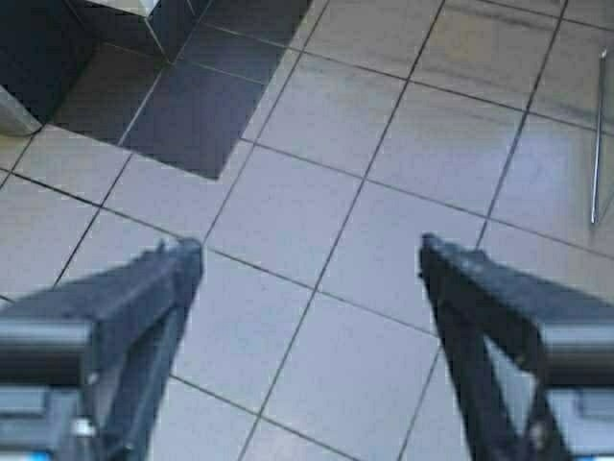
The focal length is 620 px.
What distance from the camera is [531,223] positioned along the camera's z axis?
1.316m

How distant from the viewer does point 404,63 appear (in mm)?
1481

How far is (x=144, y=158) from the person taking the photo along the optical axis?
1.485m

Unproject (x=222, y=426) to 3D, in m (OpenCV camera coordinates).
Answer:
(-0.220, 0.423, 1.228)

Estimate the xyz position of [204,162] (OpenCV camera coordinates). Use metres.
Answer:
(-0.301, -0.118, 1.456)

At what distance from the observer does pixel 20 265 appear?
1.417 metres

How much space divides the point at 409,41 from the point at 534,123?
361 mm

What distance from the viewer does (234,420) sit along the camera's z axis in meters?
1.231

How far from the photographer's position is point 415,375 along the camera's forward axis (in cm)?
122.4

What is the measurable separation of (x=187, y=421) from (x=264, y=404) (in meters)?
0.158

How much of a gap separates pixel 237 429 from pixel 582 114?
0.995 m

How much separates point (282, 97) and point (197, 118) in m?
0.213

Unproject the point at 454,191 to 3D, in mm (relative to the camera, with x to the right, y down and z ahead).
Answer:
(263, -47, 1359)

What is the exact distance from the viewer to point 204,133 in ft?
4.884

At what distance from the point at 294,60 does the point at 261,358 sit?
2.367 feet

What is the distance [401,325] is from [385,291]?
0.078m

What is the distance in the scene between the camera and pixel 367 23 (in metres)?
1.538

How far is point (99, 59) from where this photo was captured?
1615mm
